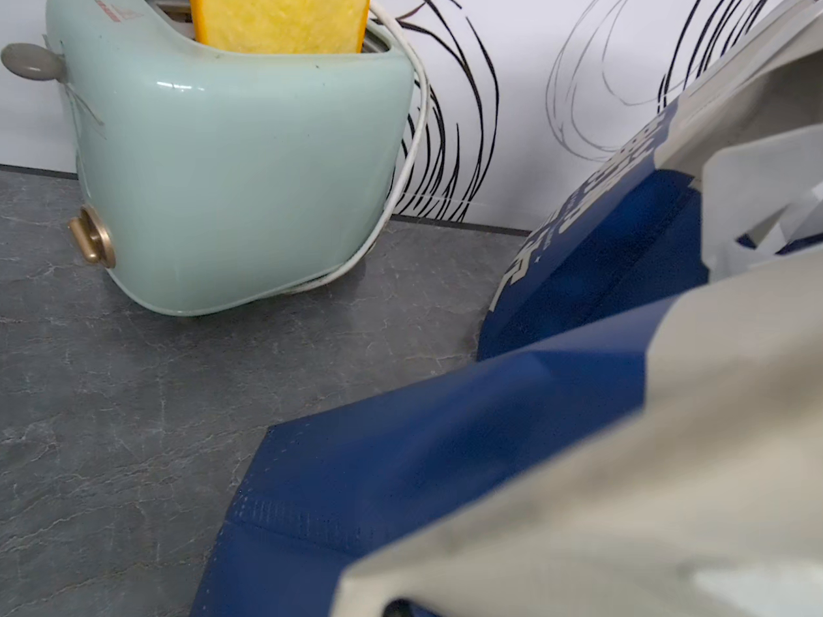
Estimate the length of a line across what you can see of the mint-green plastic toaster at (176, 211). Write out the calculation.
True size ≈ 15.4 cm
Edges: (154, 309), (213, 49)
Apparent size = √((213 − 154)² + (309 − 49)²) = 267 px
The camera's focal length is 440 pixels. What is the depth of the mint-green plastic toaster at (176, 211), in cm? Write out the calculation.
Depth = focal length × true size / apparent size = 440 × 15.4 / 267 = 25.4 cm
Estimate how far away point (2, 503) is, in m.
0.240
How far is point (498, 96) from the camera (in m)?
0.448
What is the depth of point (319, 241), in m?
0.338
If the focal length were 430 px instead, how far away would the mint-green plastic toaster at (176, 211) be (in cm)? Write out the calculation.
Depth = focal length × true size / apparent size = 430 × 15.4 / 267 = 24.8 cm
